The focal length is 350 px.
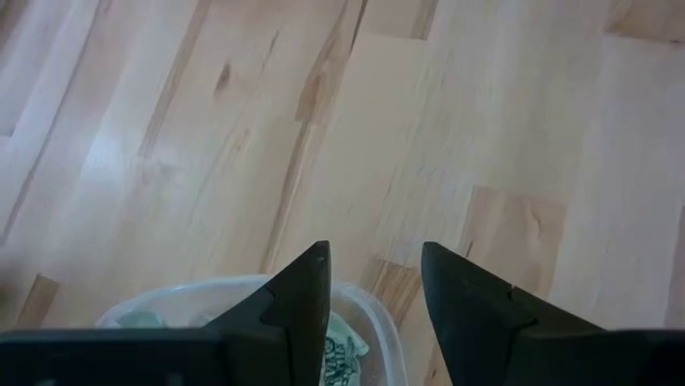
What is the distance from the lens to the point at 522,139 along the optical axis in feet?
0.57

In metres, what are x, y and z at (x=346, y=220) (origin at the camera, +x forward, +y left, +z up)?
(0.189, 0.000, -0.013)

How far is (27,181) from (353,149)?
25.4 cm

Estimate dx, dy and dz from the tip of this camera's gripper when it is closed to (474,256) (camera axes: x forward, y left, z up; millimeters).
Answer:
(59, -53, -10)

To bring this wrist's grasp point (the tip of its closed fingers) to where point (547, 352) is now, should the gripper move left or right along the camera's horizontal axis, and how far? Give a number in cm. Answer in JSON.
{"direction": "right", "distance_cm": 1.9}

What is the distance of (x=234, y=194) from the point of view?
0.692ft

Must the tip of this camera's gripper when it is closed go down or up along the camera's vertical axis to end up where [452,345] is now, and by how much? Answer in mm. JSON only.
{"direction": "down", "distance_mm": 17}

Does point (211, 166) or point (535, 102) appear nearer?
point (535, 102)

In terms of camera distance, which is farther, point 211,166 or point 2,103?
point 2,103

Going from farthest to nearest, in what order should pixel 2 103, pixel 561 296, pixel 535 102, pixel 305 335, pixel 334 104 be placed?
1. pixel 2 103
2. pixel 334 104
3. pixel 535 102
4. pixel 561 296
5. pixel 305 335

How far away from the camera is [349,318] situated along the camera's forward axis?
176mm

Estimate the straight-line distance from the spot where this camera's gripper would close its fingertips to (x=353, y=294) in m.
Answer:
0.08

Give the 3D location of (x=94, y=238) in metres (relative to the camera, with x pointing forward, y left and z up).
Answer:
(0.231, 0.169, -0.028)

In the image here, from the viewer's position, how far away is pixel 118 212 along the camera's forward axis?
231 millimetres

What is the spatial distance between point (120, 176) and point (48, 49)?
0.498 ft

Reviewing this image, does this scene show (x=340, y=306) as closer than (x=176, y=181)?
Yes

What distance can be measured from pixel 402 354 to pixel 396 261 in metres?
0.04

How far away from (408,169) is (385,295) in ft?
0.22

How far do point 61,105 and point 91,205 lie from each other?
0.10 metres

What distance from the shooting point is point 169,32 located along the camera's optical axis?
0.26 meters

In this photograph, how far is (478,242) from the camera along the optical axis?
0.17m

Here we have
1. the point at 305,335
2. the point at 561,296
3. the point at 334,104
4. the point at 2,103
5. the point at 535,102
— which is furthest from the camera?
the point at 2,103

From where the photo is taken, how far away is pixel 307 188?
0.20 meters

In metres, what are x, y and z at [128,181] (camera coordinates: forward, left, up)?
(0.234, 0.148, 0.010)

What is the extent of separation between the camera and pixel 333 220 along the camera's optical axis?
7.52 inches

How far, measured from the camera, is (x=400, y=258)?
0.18m

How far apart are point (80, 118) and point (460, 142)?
0.901 ft
